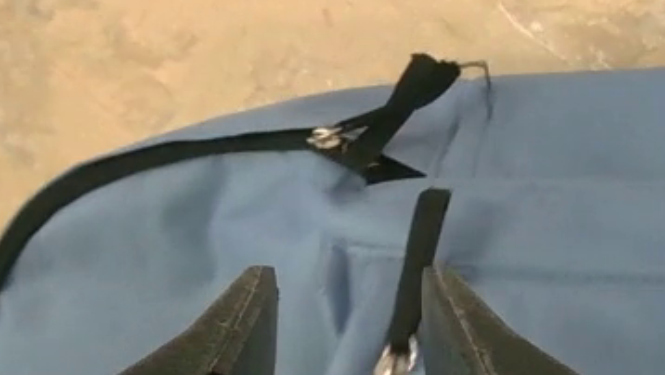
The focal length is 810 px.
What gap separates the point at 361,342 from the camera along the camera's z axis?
0.236 metres

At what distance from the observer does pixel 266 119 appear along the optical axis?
1.031 feet

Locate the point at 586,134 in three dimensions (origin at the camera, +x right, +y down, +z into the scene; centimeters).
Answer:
(8.7, -1.8, 27.5)

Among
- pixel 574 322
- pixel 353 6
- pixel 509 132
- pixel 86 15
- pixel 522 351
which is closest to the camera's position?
pixel 522 351

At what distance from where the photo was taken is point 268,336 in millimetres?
128

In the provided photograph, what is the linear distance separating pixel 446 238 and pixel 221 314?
14.2 centimetres

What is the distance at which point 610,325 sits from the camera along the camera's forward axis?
0.235 meters

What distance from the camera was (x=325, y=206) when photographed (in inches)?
10.80

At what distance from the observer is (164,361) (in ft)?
0.322

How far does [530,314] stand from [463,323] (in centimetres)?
13.8

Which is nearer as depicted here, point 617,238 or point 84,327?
point 617,238

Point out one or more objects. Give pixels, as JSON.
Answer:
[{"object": "metal ring", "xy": [396, 368]}]

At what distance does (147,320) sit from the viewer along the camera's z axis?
0.316 m

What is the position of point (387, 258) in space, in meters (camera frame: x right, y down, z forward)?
(0.017, 0.023, 0.255)

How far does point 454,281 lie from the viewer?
0.429ft

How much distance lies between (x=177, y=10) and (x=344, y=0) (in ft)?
0.353

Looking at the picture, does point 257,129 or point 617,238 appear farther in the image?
point 257,129

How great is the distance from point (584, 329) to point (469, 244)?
42 mm
